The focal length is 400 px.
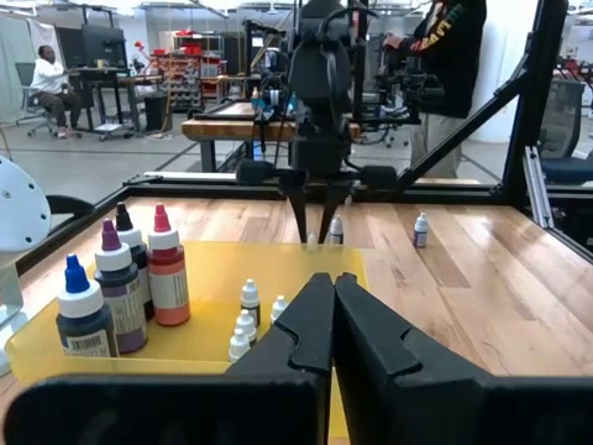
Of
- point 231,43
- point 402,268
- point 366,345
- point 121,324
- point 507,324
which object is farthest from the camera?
point 231,43

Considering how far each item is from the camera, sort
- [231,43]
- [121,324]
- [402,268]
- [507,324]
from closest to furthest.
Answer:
[121,324] < [507,324] < [402,268] < [231,43]

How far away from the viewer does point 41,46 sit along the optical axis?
4.146 metres

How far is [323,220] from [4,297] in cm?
34.0

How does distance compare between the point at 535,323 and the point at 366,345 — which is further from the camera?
the point at 535,323

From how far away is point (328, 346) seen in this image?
6.6cm

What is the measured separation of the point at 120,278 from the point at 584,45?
182.51 inches

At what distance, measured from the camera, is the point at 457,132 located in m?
0.736

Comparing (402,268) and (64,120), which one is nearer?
(402,268)

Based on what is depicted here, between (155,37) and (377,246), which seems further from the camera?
(155,37)

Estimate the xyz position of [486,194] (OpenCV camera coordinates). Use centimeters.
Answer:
(36.3, -5.3, 75.9)

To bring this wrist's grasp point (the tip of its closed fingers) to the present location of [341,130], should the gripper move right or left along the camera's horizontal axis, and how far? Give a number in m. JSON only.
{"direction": "right", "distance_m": 0.036}

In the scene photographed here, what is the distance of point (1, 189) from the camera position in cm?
31.3

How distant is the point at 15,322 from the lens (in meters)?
0.387

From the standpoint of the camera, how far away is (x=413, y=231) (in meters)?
0.583

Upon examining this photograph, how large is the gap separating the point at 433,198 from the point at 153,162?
322.3 cm

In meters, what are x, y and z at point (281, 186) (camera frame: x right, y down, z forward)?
(-0.018, -0.042, 0.464)

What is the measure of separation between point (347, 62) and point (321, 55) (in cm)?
2.8

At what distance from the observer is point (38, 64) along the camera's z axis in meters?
4.128

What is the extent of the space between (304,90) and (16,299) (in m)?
0.354

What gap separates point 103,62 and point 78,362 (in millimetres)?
4876

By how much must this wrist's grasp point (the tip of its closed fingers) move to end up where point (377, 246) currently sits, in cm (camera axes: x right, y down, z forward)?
(10.5, 1.4, 46.3)

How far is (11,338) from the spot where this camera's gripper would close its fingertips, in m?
0.252

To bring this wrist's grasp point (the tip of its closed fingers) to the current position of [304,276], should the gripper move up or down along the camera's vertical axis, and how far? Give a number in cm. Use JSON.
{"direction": "down", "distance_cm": 3.7}

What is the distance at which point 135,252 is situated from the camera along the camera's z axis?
361 millimetres

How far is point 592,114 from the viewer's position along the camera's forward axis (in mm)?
3728

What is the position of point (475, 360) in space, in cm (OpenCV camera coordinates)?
(15.8, 12.2, 34.9)
